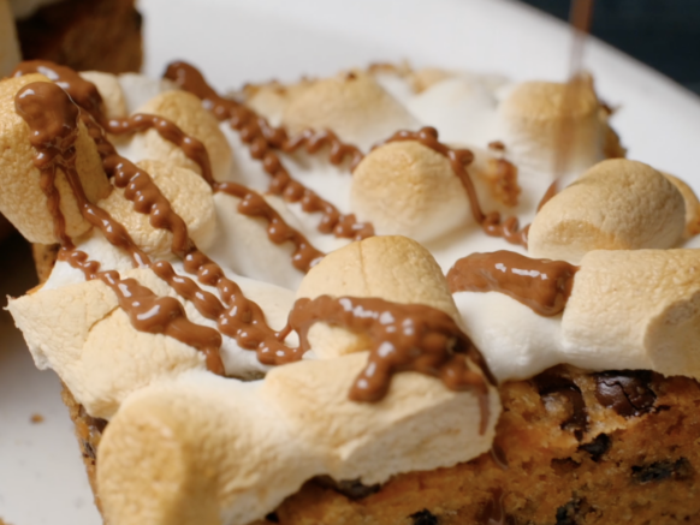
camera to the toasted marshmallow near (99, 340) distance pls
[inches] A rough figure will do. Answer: 6
